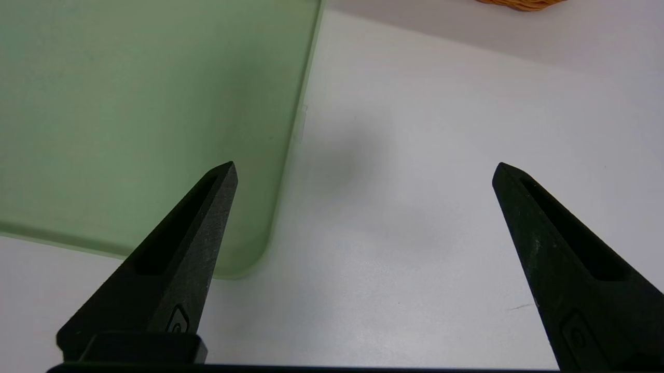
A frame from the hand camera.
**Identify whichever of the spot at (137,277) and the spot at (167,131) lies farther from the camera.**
The spot at (167,131) sits farther back.

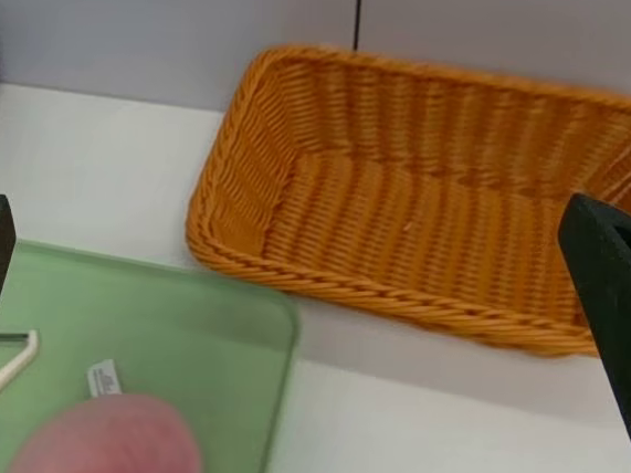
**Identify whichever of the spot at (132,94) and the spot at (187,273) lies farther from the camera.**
The spot at (132,94) sits farther back.

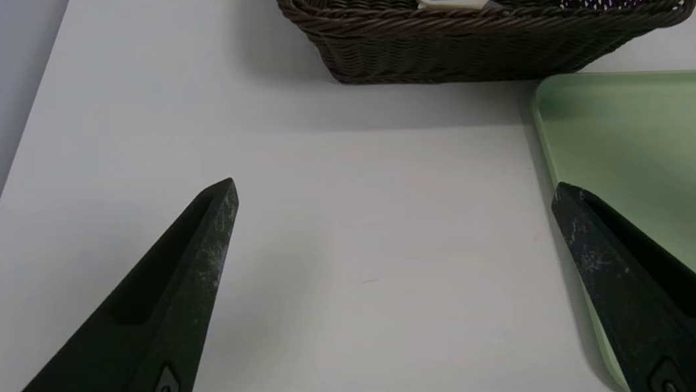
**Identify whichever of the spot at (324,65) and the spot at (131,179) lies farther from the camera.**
The spot at (324,65) sits farther back.

